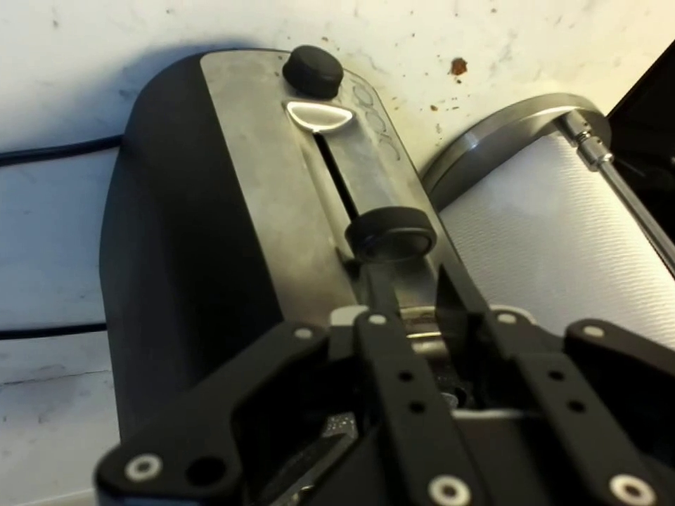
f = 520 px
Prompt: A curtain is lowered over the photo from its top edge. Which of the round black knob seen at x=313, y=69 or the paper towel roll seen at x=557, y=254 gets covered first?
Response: The round black knob.

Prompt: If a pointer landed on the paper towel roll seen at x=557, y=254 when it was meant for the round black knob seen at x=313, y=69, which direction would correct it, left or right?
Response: Left.

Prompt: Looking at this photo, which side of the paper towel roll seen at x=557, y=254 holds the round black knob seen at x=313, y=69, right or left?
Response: Left.

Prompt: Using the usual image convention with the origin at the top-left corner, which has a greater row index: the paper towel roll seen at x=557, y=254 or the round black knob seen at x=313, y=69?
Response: The paper towel roll.

